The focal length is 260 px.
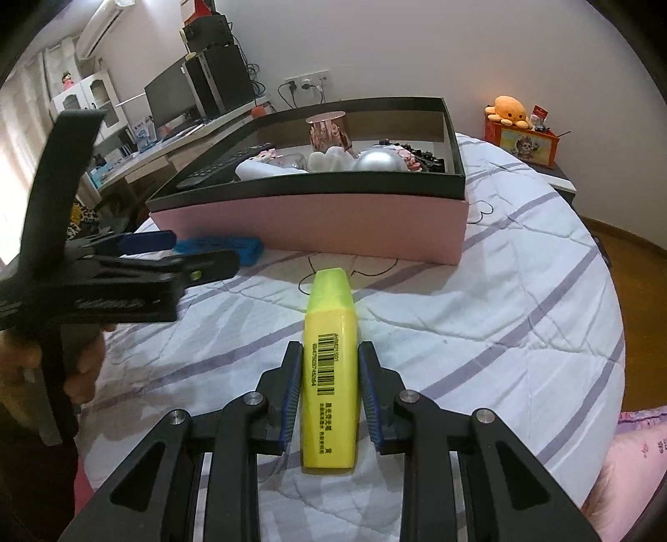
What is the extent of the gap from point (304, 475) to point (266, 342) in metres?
0.07

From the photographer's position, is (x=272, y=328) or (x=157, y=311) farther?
(x=272, y=328)

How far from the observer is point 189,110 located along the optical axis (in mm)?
1102

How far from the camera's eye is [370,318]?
0.430 feet

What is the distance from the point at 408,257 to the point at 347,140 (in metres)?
0.18

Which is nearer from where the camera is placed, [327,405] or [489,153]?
[327,405]

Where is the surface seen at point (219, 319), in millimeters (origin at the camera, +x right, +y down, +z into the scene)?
(-70, 22, 155)

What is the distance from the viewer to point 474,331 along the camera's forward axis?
0.361ft

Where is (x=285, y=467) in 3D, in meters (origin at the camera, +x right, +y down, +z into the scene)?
(-0.019, 0.079, 0.090)

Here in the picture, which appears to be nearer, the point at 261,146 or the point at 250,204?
the point at 250,204

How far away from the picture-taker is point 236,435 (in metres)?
0.06

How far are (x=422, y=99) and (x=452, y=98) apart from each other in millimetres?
980

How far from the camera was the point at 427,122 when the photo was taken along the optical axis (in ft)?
0.83

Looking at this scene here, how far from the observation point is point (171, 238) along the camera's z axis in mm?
204

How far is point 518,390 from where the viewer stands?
85 mm

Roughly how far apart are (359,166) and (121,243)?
0.612ft

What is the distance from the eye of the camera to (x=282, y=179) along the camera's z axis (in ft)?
0.45

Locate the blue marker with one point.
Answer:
(220, 244)
